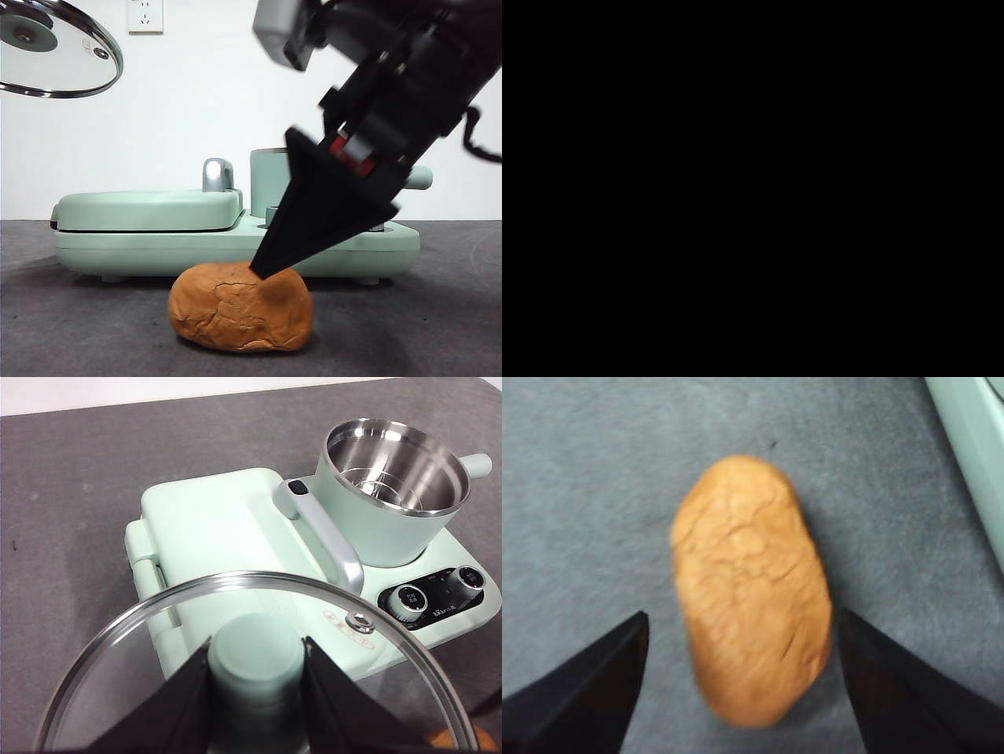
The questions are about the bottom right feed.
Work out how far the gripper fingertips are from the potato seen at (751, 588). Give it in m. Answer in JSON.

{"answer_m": 0.016}

